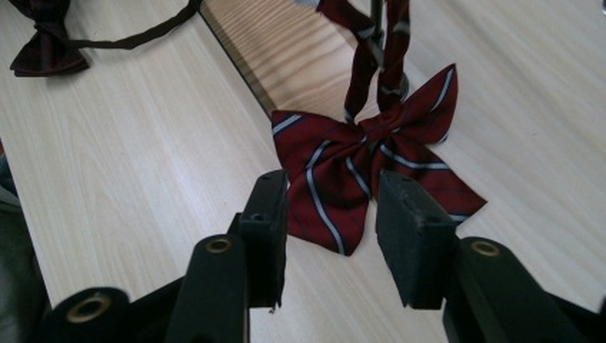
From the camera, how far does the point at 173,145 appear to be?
0.266 metres

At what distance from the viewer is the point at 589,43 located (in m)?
0.236

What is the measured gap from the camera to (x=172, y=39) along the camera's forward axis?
290mm

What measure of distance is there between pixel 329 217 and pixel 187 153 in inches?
5.22

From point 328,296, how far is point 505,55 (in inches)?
9.13

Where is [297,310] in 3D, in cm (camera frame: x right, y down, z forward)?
(-0.3, 10.1, 22.4)

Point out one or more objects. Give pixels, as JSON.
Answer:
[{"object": "red striped bow tie", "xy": [368, 167]}]

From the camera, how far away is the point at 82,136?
28.2 cm

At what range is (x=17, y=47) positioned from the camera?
0.318 m

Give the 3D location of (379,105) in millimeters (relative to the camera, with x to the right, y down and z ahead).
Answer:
(49, -43, 200)

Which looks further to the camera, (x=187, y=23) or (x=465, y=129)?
(x=187, y=23)

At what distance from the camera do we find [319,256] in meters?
0.230

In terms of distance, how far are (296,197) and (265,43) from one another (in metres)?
0.140

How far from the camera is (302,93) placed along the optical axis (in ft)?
0.820

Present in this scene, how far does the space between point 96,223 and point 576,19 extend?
16.58 inches

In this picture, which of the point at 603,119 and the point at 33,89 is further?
the point at 33,89

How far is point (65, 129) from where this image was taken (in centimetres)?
28.6

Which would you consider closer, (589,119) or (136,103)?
(589,119)
